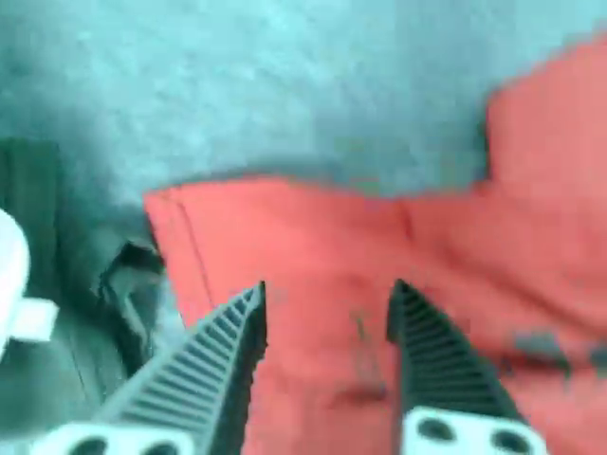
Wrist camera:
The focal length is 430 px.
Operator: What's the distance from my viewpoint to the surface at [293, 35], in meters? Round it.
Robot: 0.19 m
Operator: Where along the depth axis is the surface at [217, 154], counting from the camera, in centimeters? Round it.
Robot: 20 cm
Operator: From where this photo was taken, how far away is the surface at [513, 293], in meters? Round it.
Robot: 0.21 m
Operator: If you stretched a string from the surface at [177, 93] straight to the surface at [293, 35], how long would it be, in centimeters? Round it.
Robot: 6 cm
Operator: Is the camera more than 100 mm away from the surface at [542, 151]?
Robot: yep
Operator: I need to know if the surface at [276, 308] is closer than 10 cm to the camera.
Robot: nope
